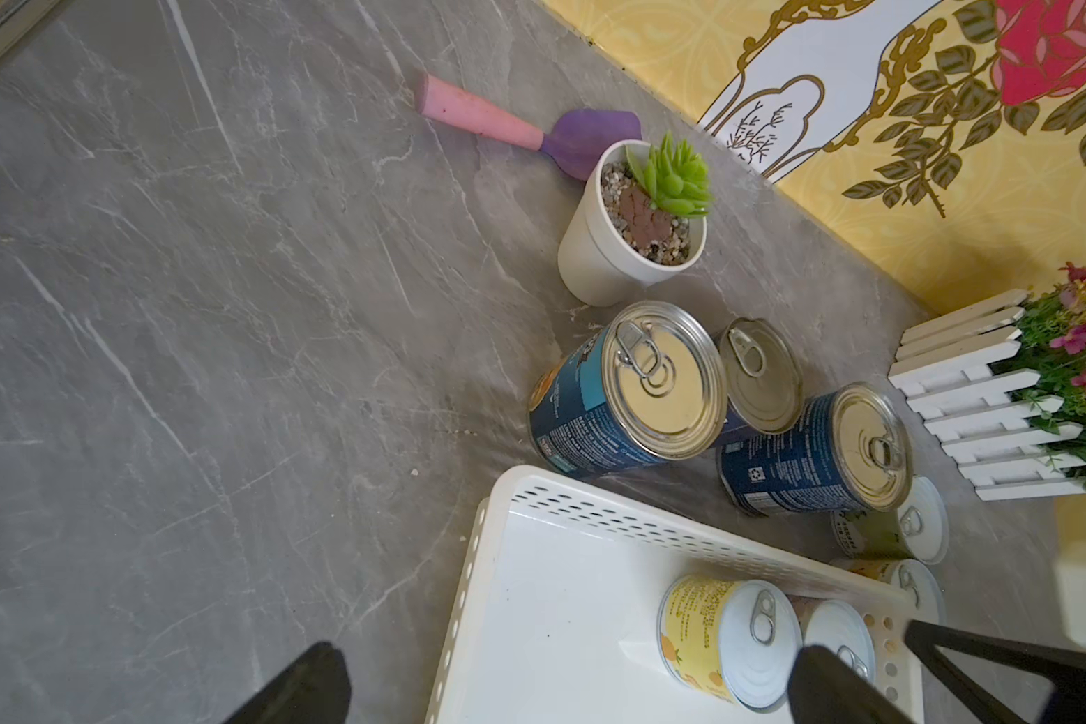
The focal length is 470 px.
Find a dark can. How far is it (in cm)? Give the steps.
Location: (764, 381)
Opposite edges: (758, 434), (759, 318)
Apparent span = √((759 - 758)² + (434 - 318)²) = 116 px
Physical span ≈ 7.5 cm
Depth = focal length · physical span / apparent span = 470 · 7.5 / 116 = 30.4 cm
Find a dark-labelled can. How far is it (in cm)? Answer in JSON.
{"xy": [629, 402], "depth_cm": 25.0}
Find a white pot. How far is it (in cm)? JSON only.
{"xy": [601, 268], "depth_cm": 33.2}
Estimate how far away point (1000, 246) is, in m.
0.560
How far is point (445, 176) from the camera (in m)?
0.355
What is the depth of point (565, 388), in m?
0.282
